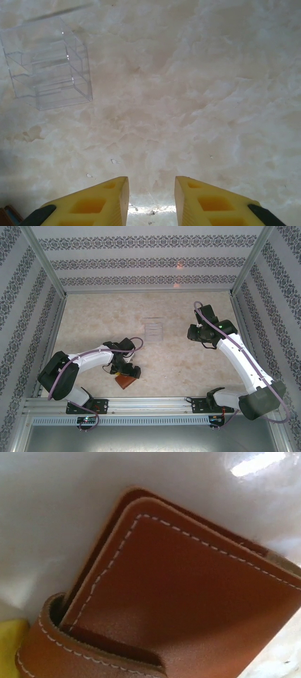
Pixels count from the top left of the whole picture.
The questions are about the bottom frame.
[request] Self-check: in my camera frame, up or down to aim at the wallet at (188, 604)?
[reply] up
